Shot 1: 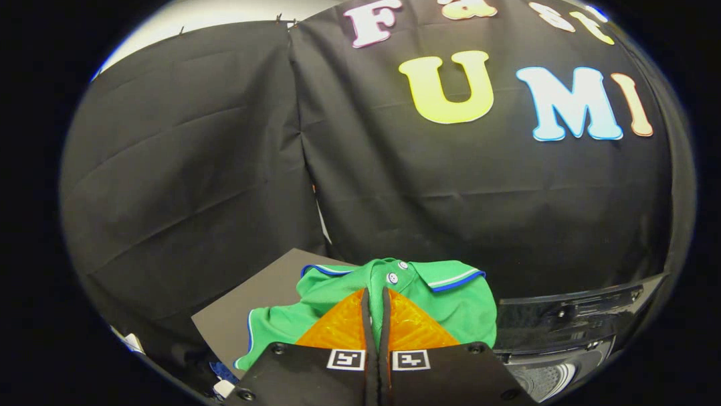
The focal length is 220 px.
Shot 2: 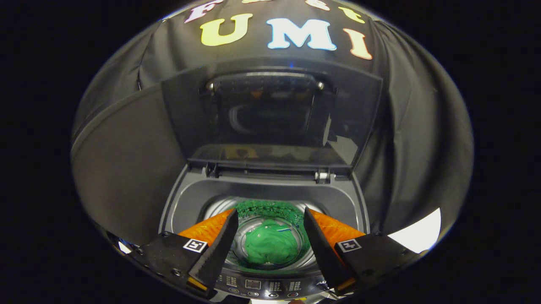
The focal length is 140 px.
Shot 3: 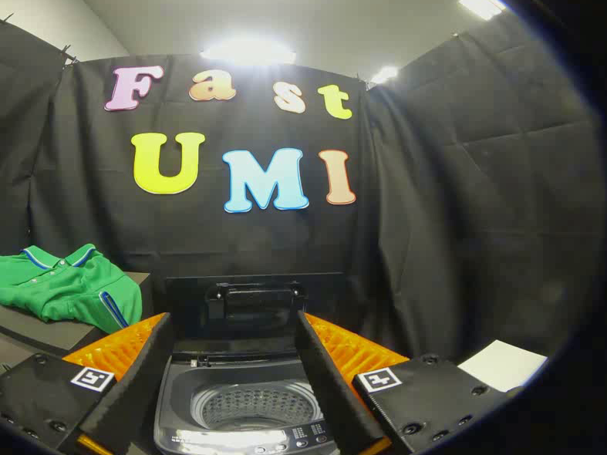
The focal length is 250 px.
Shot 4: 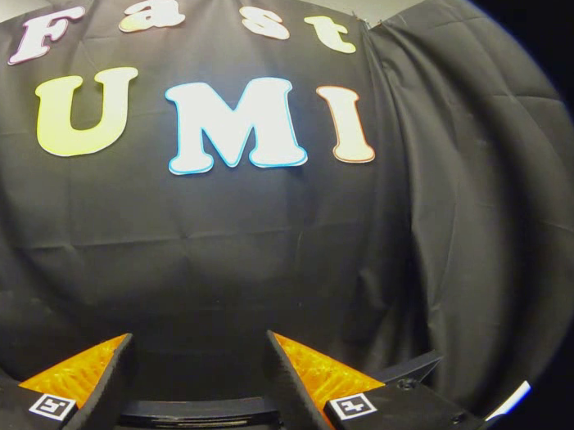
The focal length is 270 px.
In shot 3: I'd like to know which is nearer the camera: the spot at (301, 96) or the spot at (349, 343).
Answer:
the spot at (349, 343)
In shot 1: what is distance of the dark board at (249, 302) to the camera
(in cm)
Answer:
29.5 cm
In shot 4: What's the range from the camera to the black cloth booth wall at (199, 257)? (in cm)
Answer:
63.7 cm
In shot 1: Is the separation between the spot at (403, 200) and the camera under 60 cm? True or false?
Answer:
false
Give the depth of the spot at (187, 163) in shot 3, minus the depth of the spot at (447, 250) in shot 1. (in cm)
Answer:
13.4 cm
